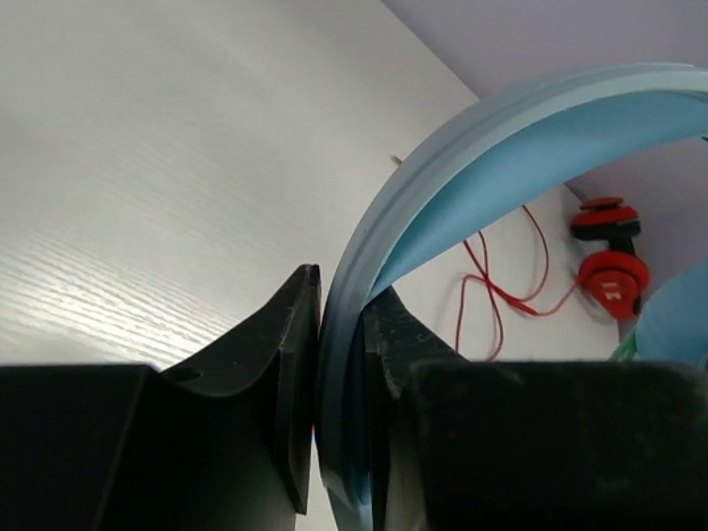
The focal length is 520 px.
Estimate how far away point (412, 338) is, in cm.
9.1
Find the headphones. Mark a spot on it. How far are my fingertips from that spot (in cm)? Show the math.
Where the fingertips would meet: at (340, 277), depth ≈ 14.9 cm
Headphones: at (614, 276), depth ≈ 66.3 cm
Ahead = object depth - fingertip depth = 66.3 - 14.9 = 51.4 cm
Right of the fingertips ≈ 33.2 cm
Down from the fingertips ≈ 5.5 cm
Straight-line distance = sqrt(ahead^2 + right^2 + down^2) = sqrt(51.4^2 + 33.2^2 + 5.5^2) = 61.4 cm
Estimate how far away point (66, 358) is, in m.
0.258
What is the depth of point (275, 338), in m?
0.091
